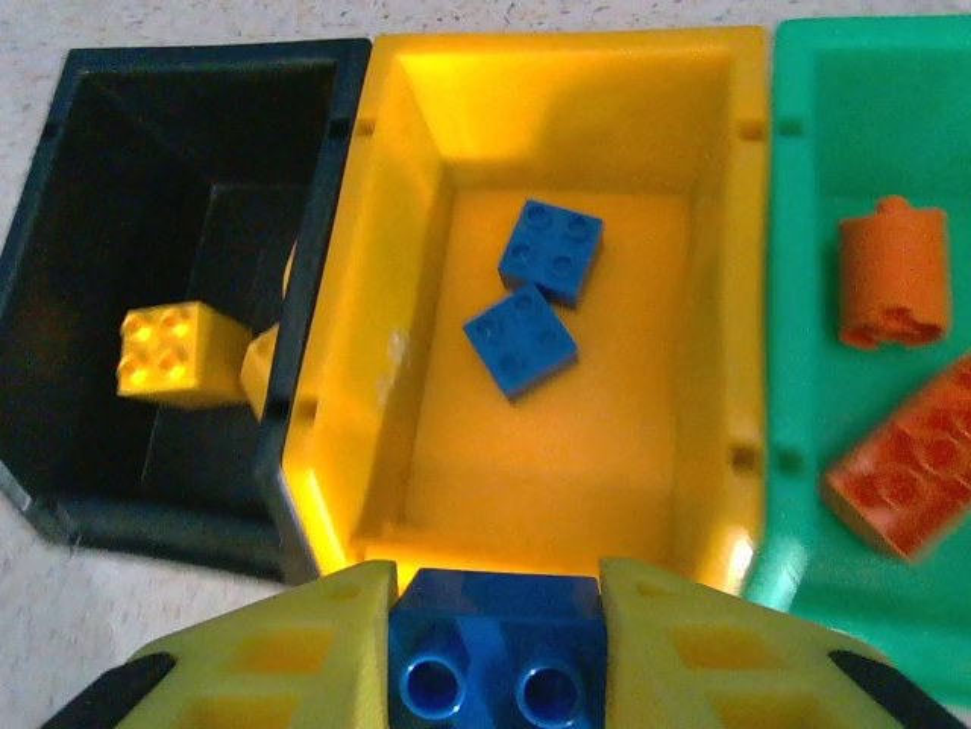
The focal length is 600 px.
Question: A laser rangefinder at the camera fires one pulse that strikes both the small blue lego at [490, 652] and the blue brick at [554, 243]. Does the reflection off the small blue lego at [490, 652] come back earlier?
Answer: Yes.

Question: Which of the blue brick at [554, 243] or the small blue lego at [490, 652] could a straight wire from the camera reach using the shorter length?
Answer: The small blue lego.

